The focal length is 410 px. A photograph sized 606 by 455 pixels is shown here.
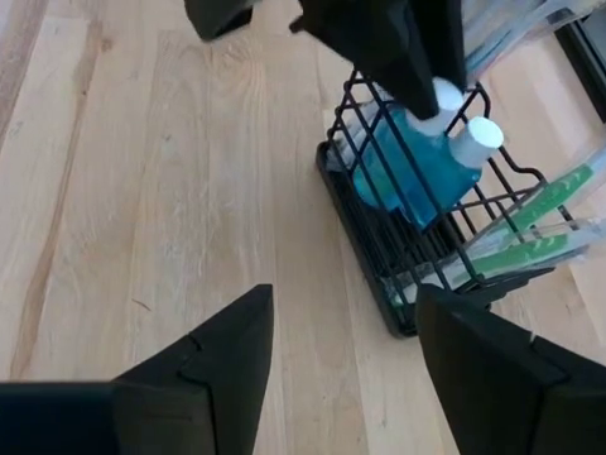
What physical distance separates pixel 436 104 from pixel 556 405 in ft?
0.54

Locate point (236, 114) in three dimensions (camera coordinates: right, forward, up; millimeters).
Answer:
(-54, 332, 92)

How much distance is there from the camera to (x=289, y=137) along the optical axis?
1.085 ft

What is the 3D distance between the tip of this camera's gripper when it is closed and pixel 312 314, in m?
0.16

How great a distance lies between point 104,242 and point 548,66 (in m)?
0.48

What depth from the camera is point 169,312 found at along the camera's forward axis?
24.8cm

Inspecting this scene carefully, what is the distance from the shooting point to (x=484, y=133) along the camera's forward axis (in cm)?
22.4

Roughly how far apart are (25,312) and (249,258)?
13.4 centimetres

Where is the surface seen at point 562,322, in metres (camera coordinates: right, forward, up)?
(0.190, 0.295, -0.070)

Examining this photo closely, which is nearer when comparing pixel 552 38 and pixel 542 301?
pixel 542 301

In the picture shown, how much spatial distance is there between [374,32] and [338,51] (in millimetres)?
21

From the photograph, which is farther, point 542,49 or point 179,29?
point 542,49

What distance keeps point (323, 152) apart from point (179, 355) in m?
0.26

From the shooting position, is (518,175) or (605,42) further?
(605,42)

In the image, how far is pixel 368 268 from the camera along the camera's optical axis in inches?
10.92

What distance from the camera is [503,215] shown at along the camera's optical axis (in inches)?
8.88

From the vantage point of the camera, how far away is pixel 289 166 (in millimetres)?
317

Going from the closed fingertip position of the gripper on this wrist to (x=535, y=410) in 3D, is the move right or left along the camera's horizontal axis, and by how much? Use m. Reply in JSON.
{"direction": "right", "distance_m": 0.023}

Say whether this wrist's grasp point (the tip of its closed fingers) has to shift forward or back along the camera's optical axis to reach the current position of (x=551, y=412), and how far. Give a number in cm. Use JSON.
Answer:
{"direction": "back", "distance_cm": 5.4}

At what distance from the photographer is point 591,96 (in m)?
0.43

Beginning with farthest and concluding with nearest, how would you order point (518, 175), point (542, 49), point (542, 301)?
point (542, 49), point (518, 175), point (542, 301)

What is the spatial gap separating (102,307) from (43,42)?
0.24m

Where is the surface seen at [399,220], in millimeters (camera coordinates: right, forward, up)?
(59, 249, 4)

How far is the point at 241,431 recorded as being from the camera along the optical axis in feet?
0.24

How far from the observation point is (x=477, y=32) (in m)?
0.20

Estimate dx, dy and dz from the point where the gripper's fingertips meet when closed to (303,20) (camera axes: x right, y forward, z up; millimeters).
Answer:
(-11, 68, 109)

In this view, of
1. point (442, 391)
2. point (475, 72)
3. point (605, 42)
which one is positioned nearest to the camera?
point (442, 391)
